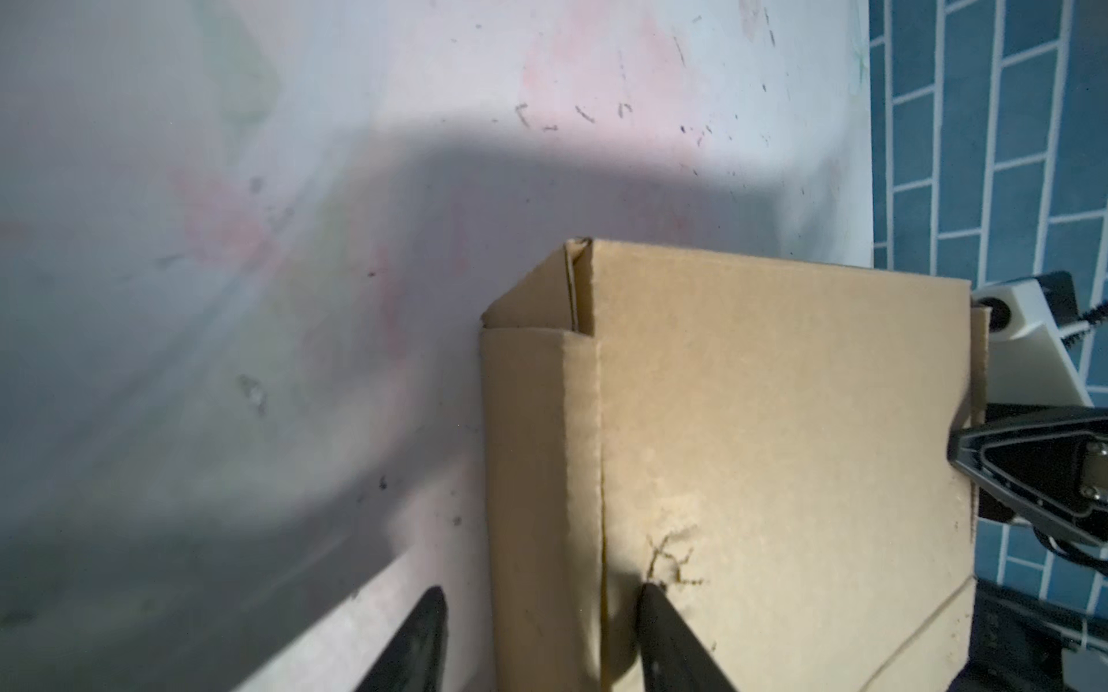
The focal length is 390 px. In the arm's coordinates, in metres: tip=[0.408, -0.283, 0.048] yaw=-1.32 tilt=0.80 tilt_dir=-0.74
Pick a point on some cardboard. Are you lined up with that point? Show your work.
Cardboard: at (725, 405)
Where the gripper would land, going straight down: (535, 603)
Gap right in the image ≈ 0.048 m
Gap up in the image ≈ 0.042 m
Image right, in the arm's axes = (cos(yaw), sin(yaw)) = (cos(-1.32), sin(-1.32)) = (0.248, -0.969)
Image up, in the arm's axes = (-sin(yaw), cos(yaw)) = (0.969, 0.248)
Move = gap right × image right + gap up × image up = 0.048 × (0.248, -0.969) + 0.042 × (0.969, 0.248) = (0.053, -0.036) m
Target = tip + move = (0.408, -0.283) + (0.053, -0.036) = (0.461, -0.319) m
Length of the move = √(0.053² + (-0.036)²) = 0.064 m
Lined up (within 0.02 m)? 0.064 ≥ 0.02, so no
